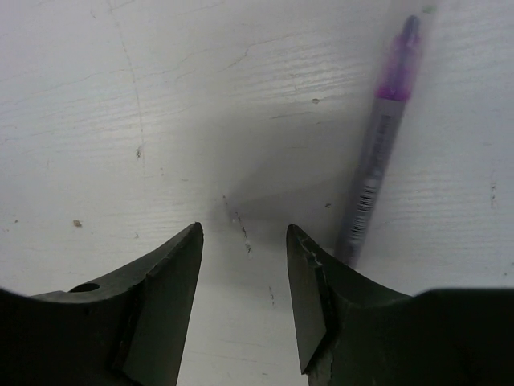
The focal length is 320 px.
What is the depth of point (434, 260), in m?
0.13
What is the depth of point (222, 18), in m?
0.12
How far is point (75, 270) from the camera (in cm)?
21.2
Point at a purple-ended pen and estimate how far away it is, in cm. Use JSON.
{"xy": [393, 90], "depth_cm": 11.3}
